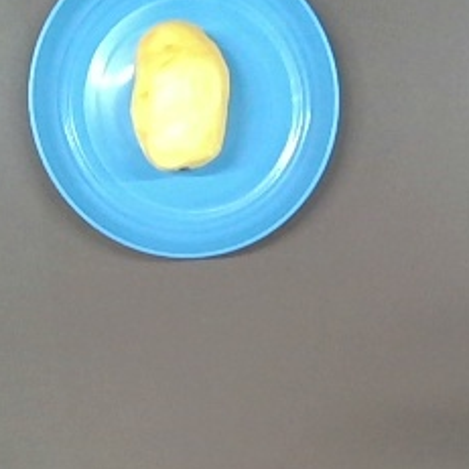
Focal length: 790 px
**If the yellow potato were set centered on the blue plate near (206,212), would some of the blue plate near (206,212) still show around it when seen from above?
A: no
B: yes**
B

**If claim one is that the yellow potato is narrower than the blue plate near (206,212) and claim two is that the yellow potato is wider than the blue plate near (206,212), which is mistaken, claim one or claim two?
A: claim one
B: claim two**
B

